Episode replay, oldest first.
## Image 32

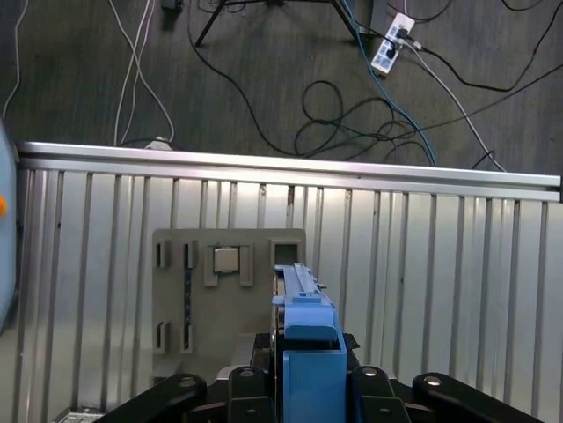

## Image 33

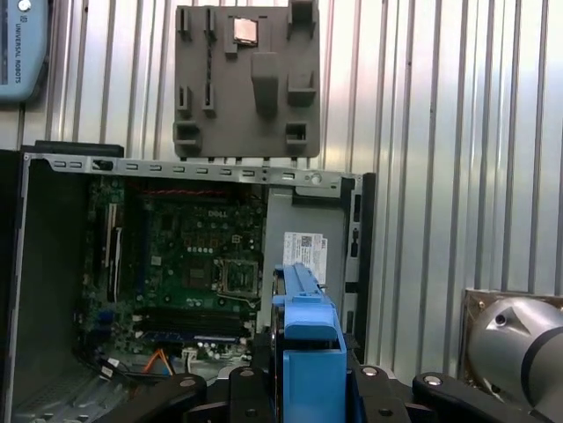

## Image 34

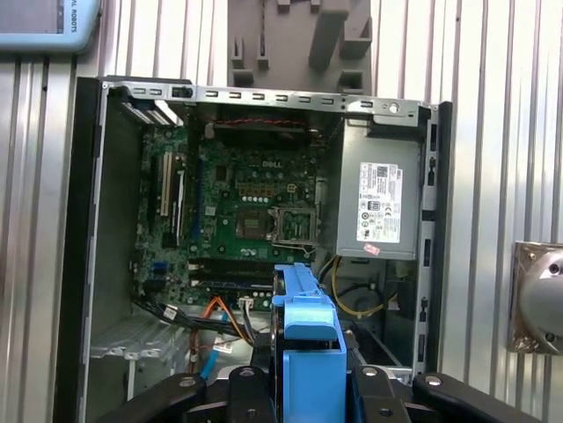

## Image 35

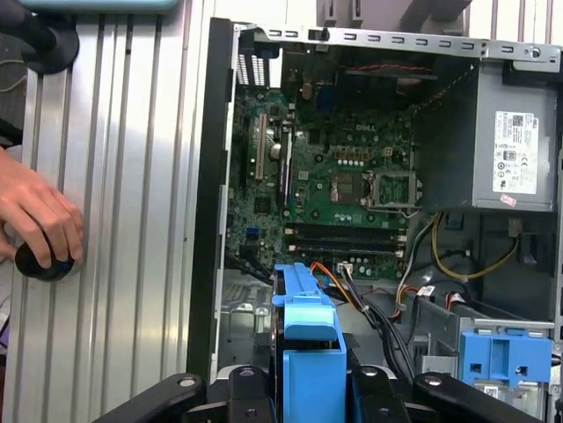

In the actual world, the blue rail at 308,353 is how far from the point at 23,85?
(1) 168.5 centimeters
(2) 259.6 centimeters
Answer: (1)
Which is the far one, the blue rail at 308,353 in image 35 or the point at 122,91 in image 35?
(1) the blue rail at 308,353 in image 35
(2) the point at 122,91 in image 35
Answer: (2)
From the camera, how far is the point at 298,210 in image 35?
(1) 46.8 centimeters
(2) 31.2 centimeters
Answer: (1)
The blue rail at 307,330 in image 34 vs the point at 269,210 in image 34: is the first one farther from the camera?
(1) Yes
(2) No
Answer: (2)
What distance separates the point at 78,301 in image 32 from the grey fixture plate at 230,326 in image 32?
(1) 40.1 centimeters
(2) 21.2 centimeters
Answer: (2)
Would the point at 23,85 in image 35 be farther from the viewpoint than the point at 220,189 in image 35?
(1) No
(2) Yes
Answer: (2)
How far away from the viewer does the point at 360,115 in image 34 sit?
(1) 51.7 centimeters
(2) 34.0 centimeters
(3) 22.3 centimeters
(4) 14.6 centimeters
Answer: (2)
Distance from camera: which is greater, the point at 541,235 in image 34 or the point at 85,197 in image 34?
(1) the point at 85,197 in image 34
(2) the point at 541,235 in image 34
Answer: (2)
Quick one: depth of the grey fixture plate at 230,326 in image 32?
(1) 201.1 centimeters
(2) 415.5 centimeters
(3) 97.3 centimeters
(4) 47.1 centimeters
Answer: (4)
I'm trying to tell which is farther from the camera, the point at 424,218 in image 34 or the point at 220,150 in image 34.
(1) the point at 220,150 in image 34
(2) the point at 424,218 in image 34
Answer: (1)
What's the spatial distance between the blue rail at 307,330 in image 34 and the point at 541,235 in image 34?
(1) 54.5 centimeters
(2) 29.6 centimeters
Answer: (1)
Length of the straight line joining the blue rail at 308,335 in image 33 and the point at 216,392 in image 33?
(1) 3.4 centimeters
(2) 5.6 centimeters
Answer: (1)
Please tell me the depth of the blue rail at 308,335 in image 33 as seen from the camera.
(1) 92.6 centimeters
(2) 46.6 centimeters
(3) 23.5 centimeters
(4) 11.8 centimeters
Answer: (4)
